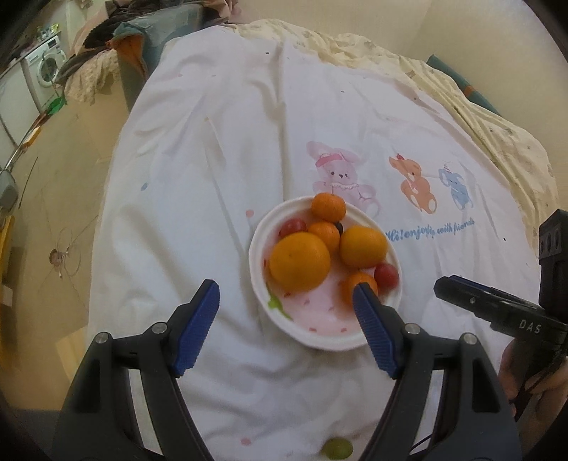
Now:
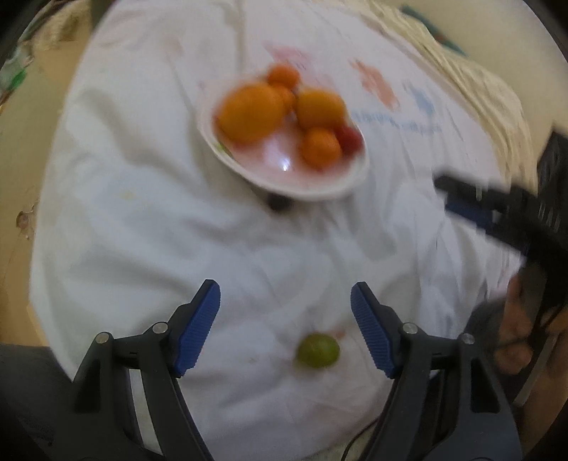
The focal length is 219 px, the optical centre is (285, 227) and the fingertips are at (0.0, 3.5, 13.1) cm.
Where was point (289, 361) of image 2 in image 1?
[315, 454]
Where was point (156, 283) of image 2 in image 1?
[218, 409]
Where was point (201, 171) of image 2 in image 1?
[255, 323]
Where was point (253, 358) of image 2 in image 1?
[289, 453]
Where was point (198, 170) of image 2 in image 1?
[252, 322]
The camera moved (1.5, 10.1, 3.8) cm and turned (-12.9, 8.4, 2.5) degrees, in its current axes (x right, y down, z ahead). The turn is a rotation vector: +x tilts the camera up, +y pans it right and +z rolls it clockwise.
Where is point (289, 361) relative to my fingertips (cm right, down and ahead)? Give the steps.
In image 1: (315, 454)
Lens distortion: too large to triangulate
Estimated depth ≈ 15.6 cm
Right of the camera ≈ 0.4 cm
Down from the camera ≈ 11.0 cm
Offset = (right, down, depth) - fingertips = (0.4, 11.0, 15.6) - (0.0, 3.5, 13.1) = (0.4, 7.5, 2.5) cm
If I closed now, would that point be between the fingertips? no
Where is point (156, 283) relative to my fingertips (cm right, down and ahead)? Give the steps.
In image 1: (218, 409)
Lens distortion: too large to triangulate
Estimated depth ≈ 13.9 cm
Right of the camera ≈ -9.6 cm
Down from the camera ≈ 4.1 cm
Offset = (right, down, depth) - fingertips = (-9.6, 4.1, 13.9) - (0.0, 3.5, 13.1) = (-9.6, 0.6, 0.8) cm
If I closed now, would that point be between the fingertips? no
